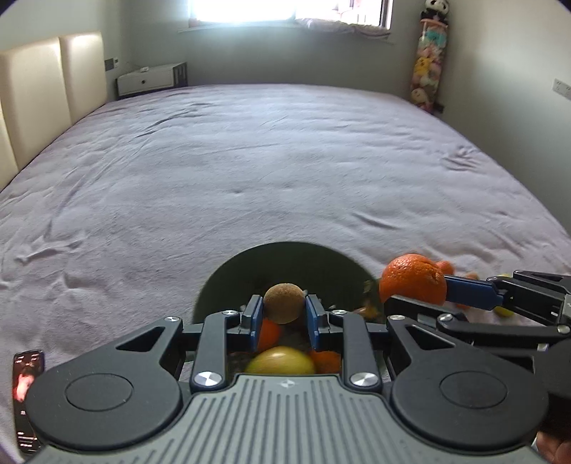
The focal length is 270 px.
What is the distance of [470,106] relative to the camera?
1.61 meters

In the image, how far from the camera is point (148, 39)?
151.4cm

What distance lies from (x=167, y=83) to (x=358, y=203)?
69.23 inches

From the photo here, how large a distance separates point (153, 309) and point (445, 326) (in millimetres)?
328

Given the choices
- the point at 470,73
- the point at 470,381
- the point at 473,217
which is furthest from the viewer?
the point at 470,73

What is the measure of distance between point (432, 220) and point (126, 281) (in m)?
0.55

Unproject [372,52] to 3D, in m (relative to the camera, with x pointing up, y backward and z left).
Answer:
(1.635, -1.835, -0.748)

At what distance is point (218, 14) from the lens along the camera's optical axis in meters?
1.56

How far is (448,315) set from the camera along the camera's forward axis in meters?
0.11

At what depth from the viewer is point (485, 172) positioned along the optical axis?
724mm

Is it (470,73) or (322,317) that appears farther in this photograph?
(470,73)

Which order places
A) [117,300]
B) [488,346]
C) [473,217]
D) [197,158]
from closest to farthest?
[488,346] → [117,300] → [473,217] → [197,158]

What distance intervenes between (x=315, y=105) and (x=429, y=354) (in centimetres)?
114.0

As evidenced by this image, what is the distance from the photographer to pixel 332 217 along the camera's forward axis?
1.542ft

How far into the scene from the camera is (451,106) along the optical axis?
1834 millimetres

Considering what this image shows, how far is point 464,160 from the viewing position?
766mm

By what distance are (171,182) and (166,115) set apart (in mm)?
585

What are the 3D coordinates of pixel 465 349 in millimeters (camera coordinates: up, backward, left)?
(-32, -60, -53)

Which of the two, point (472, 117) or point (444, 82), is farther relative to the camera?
point (444, 82)

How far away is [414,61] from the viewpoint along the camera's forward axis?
1.90 metres

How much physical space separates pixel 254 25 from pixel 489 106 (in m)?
1.95

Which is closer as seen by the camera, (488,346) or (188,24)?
(488,346)

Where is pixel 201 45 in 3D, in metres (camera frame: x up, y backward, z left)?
(1.566, -1.665, 0.692)
